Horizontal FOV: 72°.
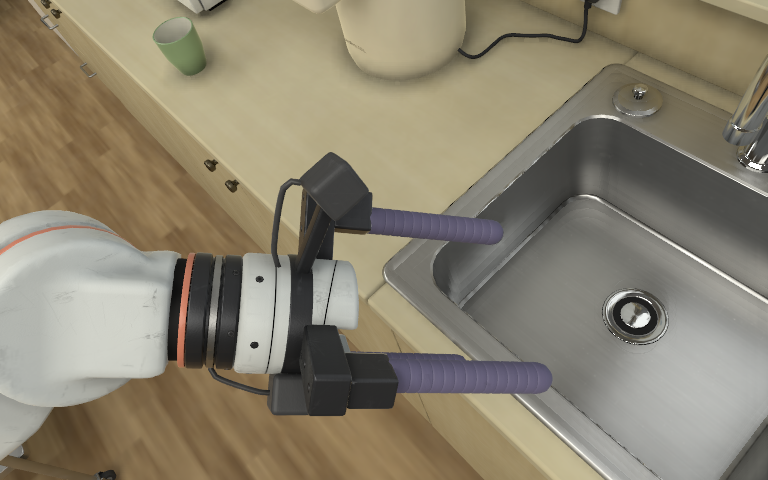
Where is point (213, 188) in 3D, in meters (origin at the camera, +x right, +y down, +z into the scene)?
(-0.486, -0.147, 1.515)

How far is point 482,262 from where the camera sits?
82.1 centimetres

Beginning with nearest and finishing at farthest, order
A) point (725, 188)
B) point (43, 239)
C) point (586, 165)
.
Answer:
point (43, 239) → point (725, 188) → point (586, 165)

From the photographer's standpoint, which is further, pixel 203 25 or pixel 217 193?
pixel 217 193

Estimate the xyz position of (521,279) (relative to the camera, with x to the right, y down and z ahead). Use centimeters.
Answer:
(22.0, 6.3, 85.0)

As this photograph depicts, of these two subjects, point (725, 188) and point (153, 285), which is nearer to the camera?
point (153, 285)

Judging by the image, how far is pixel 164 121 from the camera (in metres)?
1.293

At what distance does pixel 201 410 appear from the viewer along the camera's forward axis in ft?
4.937

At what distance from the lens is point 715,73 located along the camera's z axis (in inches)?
29.85

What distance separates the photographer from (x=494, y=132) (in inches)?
31.41

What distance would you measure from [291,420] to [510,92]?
1.048 meters

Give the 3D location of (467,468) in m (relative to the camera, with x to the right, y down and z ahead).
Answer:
(0.205, 0.562, 1.306)

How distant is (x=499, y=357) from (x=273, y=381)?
15.15 inches

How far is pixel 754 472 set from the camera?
0.600 meters

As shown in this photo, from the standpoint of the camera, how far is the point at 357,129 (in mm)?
850

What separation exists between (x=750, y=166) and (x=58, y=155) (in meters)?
2.380

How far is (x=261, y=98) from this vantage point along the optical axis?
93.0 centimetres

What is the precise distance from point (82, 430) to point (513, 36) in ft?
5.080

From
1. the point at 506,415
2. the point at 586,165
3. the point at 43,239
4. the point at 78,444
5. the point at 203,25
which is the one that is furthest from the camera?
the point at 78,444

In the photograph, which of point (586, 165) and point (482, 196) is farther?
point (586, 165)

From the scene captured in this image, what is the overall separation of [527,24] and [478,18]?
0.088 m

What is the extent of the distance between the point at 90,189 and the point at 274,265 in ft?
6.830

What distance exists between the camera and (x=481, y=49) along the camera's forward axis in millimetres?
899
